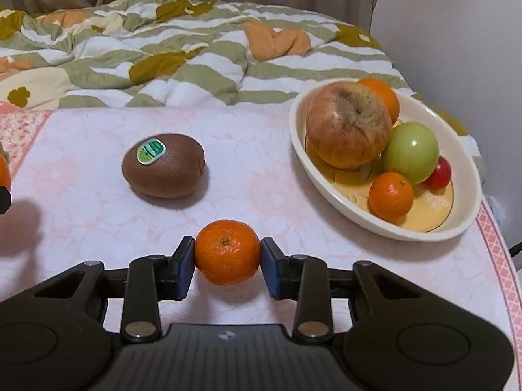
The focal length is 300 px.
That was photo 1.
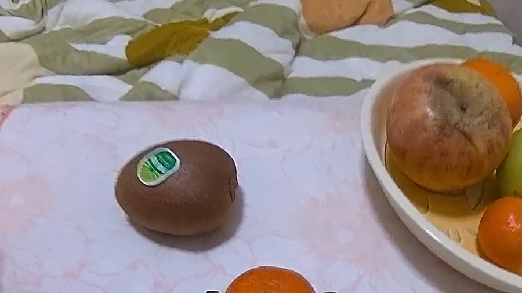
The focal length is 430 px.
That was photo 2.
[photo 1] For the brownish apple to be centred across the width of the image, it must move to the left.
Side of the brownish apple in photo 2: right.
